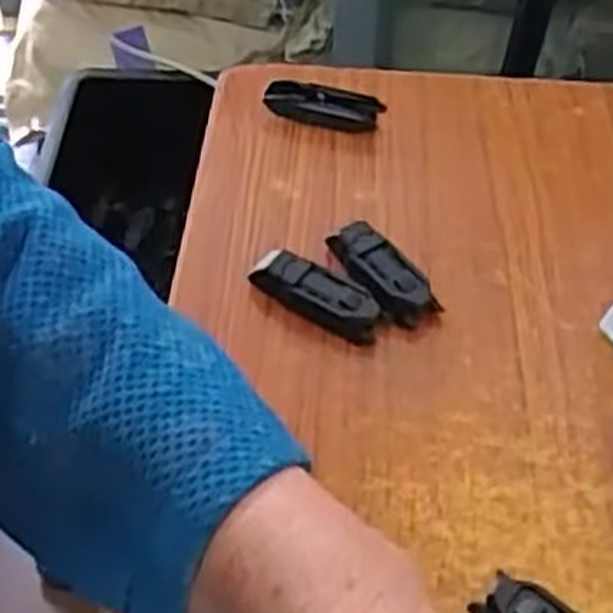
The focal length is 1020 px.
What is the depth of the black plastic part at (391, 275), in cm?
47.8
